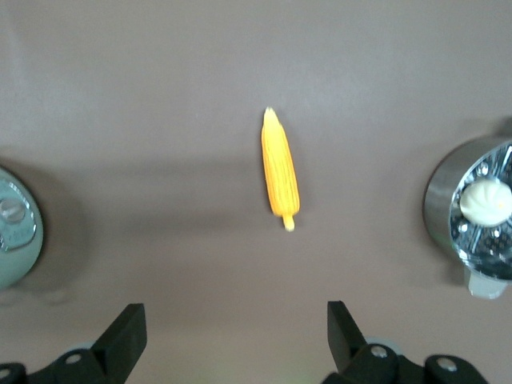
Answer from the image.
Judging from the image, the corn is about 21.1 cm long.
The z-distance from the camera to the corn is 49.4 cm.
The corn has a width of 4.5 cm.
